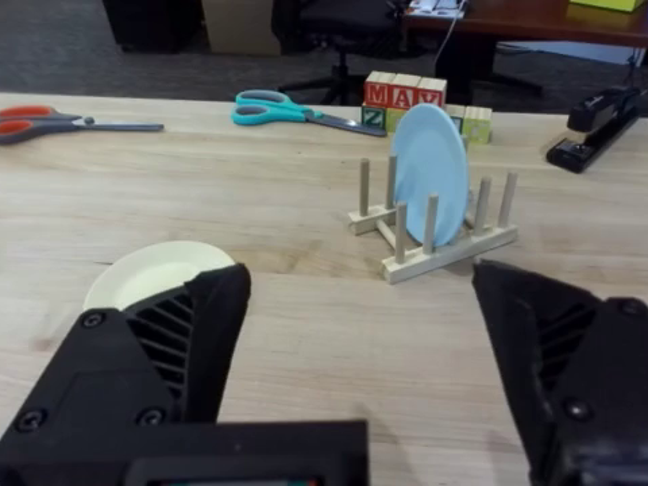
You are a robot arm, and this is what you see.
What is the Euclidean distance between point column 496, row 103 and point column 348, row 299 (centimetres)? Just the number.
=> 247.5
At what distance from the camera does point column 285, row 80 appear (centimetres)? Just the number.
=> 288.7
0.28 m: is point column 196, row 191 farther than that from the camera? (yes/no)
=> yes
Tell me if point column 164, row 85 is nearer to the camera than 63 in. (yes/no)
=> no
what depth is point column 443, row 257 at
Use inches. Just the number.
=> 15.7
